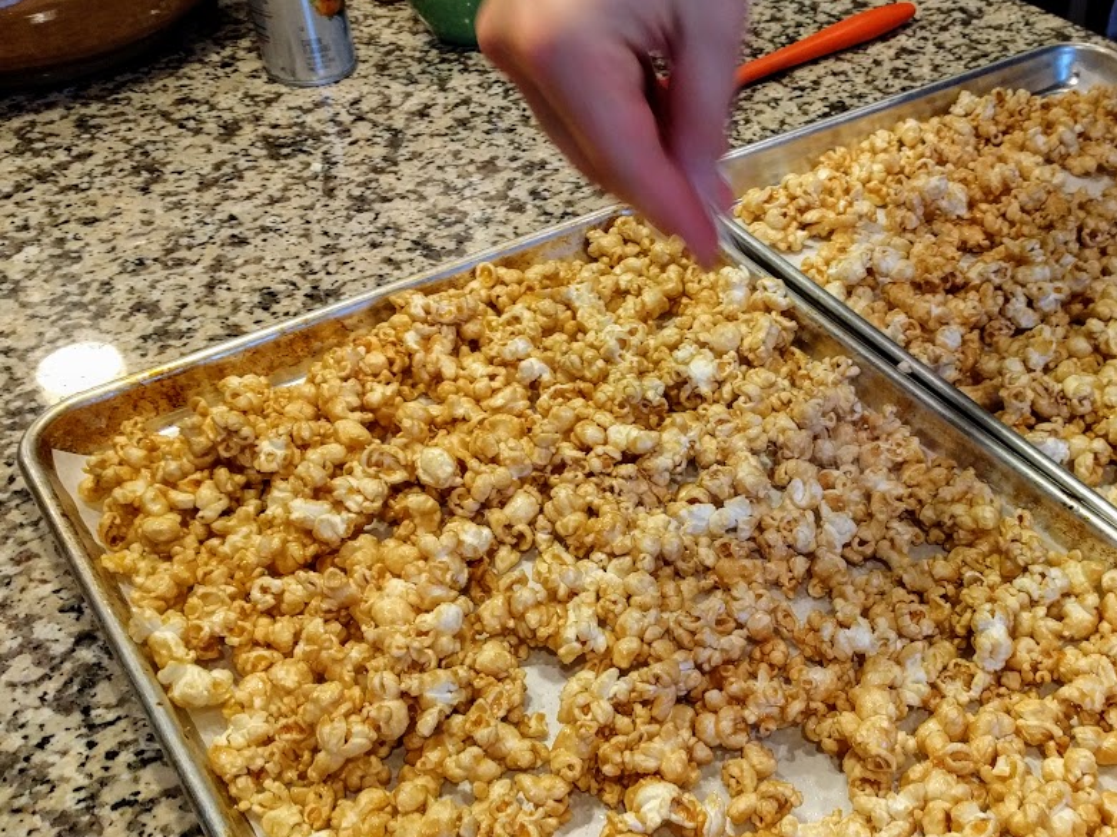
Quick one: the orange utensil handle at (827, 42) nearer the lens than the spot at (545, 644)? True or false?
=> false
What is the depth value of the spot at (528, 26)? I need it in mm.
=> 661 millimeters
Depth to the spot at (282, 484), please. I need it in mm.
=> 863 millimeters
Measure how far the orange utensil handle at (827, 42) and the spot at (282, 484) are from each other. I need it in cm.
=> 51.1 centimeters
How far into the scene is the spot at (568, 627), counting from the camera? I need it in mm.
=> 817 millimeters
